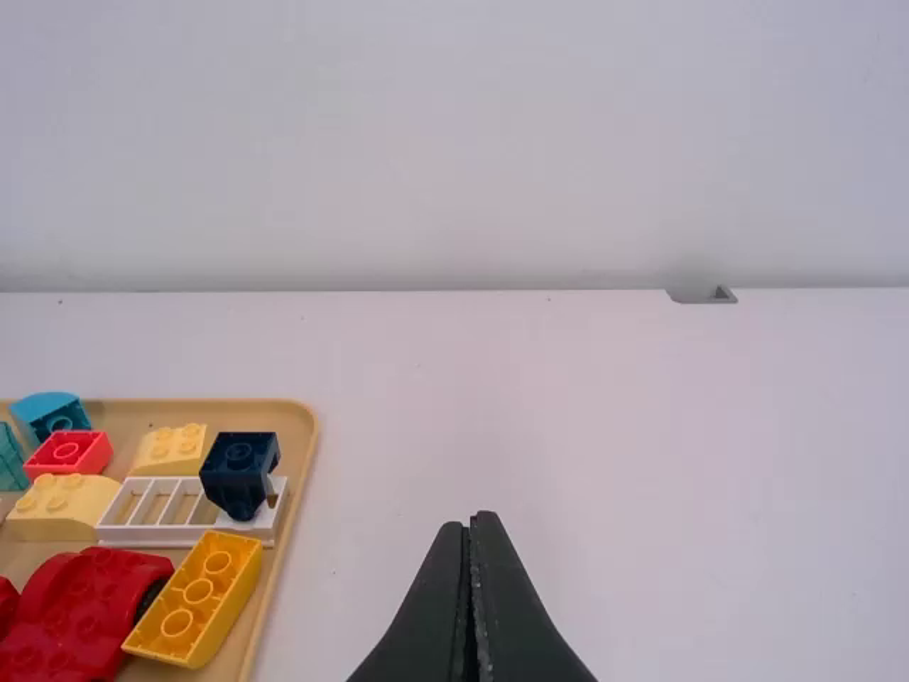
wrist image vertical delta from the gripper's centerline to the big red block at (93, 617):
145 millimetres down
the shallow tan tray at (300, 452) axial distance ahead of gripper:
229 millimetres
the shallow tan tray at (300, 452) sideways distance from gripper:
111 millimetres left
remaining fingertip advance to the rectangular yellow plastic block at (210, 610):
104 millimetres
TCP aim correction toward the rectangular yellow plastic block at (210, 610):
118 millimetres left, 148 millimetres down
the teal block at (9, 459) lateral side relative to the gripper:
Left
the big red block at (93, 617) lateral side relative to the gripper:
Left
